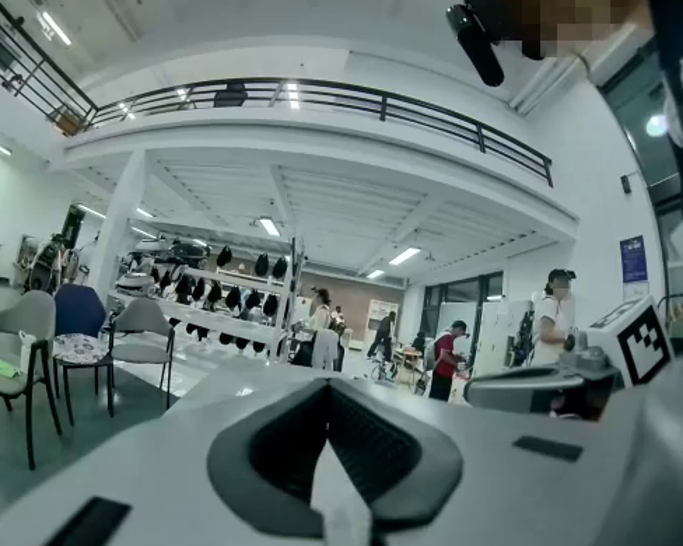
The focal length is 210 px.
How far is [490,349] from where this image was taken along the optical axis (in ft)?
8.541

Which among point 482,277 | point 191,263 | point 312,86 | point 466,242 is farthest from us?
point 482,277

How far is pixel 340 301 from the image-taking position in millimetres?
5076

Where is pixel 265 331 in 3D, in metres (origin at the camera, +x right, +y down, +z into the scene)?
(-0.697, 0.538, 1.829)

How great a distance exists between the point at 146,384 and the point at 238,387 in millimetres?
1609

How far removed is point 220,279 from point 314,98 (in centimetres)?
226.3

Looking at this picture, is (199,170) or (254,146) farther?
(199,170)

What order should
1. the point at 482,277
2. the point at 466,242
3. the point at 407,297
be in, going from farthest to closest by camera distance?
the point at 407,297, the point at 482,277, the point at 466,242

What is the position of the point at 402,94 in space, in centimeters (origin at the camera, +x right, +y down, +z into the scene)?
(82.0, -227.3, 222.0)

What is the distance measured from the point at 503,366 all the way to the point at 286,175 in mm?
3710

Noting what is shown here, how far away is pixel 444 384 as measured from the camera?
244.2 centimetres

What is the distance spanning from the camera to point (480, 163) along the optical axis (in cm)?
174.6

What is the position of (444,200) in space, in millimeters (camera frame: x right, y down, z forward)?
(1175, -816, 2248)

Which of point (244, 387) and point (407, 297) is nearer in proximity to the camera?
point (244, 387)

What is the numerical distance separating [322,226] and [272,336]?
2.598 m

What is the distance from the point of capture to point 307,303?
5180 millimetres

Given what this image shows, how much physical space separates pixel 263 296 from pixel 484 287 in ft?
13.415

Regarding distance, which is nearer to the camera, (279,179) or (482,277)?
(279,179)

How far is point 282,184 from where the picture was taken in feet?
8.438

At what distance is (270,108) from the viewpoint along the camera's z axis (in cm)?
164.0

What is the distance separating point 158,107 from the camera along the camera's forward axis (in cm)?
192.8

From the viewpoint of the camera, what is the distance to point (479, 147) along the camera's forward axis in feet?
7.024

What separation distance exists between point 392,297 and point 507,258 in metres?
2.477
